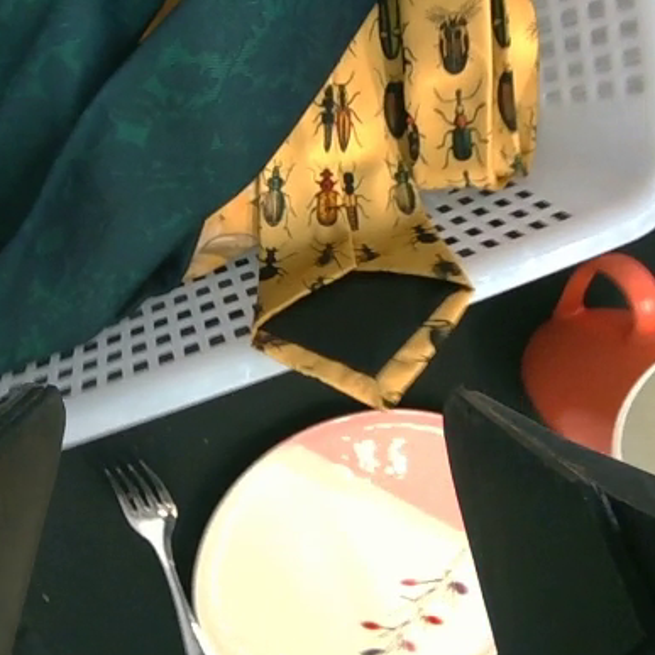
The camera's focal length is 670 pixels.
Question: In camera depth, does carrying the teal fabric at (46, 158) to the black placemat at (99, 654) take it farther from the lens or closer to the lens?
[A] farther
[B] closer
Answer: [A] farther

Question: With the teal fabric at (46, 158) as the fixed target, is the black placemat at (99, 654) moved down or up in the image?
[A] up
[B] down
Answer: [A] up

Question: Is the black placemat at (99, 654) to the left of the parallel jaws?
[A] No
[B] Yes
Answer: [B] Yes

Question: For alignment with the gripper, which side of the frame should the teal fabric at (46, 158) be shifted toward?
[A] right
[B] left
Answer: [A] right

